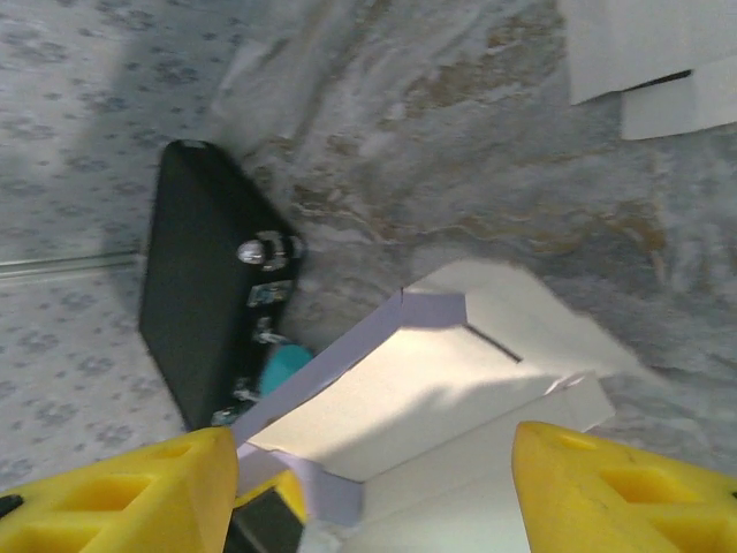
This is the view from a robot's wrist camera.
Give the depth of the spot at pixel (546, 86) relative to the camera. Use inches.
Approximately 9.9 in

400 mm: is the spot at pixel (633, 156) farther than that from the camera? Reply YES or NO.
NO

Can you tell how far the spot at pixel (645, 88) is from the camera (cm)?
Approximately 21.7 cm

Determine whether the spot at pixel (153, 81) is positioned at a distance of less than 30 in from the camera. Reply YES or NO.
YES

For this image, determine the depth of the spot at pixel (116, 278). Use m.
Approximately 0.805 m

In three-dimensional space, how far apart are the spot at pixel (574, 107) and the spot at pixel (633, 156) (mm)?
Approximately 42 mm

